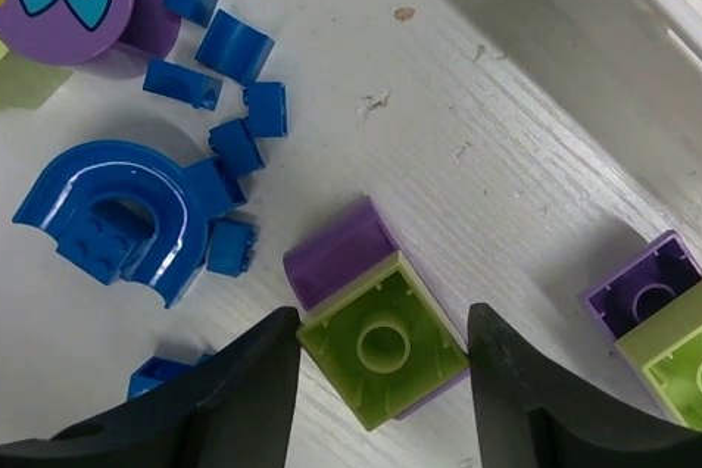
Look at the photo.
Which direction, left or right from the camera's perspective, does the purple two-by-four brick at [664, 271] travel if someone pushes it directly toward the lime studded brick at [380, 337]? left
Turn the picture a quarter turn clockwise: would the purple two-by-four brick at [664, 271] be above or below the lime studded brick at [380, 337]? below
